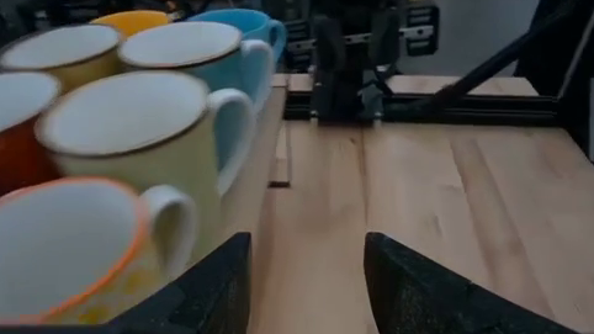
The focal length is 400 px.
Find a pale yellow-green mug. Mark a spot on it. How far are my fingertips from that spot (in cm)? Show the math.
Where the fingertips would meet: pixel (316, 254), depth ≈ 11.0 cm
Pale yellow-green mug: pixel (126, 131), depth ≈ 21.4 cm
Forward = object depth - fingertip depth = 21.4 - 11.0 = 10.4 cm
Right of the fingertips ≈ -9.2 cm
Down from the fingertips ≈ -4.8 cm
Distance = √(forward² + right² + down²) = √(10.4² + (-9.2)² + (-4.8)²) = 14.7 cm
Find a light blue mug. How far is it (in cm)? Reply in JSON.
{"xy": [264, 28], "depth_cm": 39.5}
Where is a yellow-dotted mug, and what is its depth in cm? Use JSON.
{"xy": [77, 244], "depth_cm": 19.9}
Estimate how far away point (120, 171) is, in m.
0.207
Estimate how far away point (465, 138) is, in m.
0.652
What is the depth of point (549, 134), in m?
0.650
